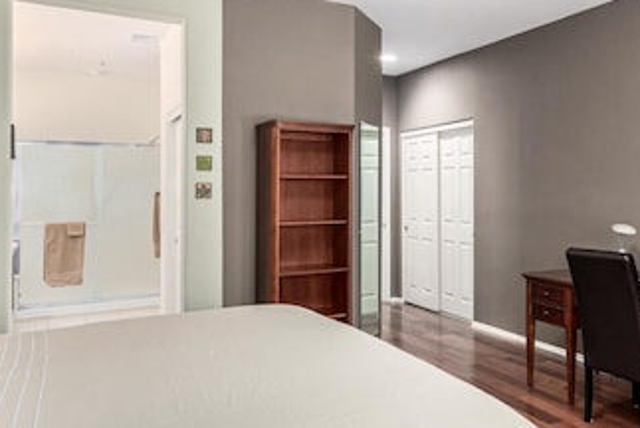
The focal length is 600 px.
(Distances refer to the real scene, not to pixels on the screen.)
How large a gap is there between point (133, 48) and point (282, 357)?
4475 mm

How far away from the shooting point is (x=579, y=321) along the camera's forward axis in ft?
10.8

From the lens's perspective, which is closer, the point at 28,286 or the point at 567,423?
the point at 567,423

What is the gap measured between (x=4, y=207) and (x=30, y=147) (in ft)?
11.4

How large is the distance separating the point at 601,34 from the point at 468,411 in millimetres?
3577

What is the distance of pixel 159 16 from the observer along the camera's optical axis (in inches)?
156

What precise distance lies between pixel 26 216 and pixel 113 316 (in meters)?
1.34

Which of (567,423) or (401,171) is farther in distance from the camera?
(401,171)

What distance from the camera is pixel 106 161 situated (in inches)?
279

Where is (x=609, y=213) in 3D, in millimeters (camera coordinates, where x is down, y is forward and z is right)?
(-6, 4034, 2086)

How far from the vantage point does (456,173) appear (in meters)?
5.90

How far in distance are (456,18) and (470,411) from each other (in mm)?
3785

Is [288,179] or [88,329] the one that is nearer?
[88,329]

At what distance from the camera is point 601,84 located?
13.4 ft

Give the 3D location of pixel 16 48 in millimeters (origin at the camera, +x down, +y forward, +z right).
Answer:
(-1491, 5967, -2638)

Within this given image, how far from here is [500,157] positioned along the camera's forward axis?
17.0 ft

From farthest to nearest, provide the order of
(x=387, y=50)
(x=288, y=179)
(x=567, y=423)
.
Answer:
(x=387, y=50) > (x=288, y=179) > (x=567, y=423)

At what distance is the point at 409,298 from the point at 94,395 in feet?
17.5

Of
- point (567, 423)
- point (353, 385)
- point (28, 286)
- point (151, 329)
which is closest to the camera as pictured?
point (353, 385)

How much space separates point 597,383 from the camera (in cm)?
387

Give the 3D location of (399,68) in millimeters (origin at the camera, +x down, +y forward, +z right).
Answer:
(-1584, 6449, 883)

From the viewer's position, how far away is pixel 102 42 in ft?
18.4

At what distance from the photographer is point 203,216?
4083 mm
